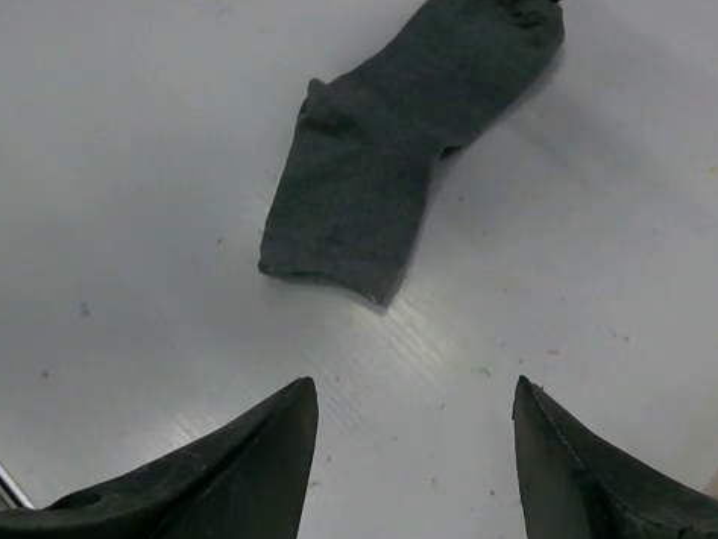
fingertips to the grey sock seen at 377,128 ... 0.25 m.
